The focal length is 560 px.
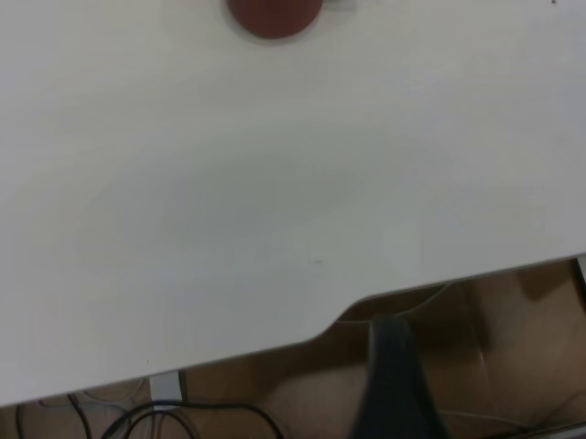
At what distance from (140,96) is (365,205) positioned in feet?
0.72

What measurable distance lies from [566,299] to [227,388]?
0.80 metres

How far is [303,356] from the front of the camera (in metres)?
1.27

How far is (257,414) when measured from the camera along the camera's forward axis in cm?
124.0

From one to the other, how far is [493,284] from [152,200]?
1037mm

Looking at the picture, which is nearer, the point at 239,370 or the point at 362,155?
the point at 362,155

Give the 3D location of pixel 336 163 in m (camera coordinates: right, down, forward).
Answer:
(0.032, -0.054, 0.480)

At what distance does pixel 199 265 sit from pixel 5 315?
5.98 inches

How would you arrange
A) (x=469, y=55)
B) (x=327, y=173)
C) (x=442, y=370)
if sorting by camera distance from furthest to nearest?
(x=442, y=370) > (x=469, y=55) > (x=327, y=173)

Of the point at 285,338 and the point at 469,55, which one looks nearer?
the point at 285,338

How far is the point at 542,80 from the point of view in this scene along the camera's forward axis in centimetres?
50.6

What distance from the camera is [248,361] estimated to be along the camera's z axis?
49.93 inches

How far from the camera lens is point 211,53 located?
50.8cm

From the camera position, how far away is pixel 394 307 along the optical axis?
4.242 feet

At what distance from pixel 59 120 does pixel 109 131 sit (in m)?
0.04

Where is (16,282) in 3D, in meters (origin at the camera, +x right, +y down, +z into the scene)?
(-0.223, 0.044, 0.447)

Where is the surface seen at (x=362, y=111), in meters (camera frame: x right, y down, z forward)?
(0.055, -0.102, 0.495)

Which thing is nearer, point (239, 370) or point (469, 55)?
point (469, 55)

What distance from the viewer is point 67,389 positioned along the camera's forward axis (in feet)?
1.40

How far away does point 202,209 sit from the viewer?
0.47m

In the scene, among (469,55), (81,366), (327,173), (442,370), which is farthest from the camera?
(442,370)

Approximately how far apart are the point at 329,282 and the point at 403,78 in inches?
7.81

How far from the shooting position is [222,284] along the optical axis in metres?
0.45
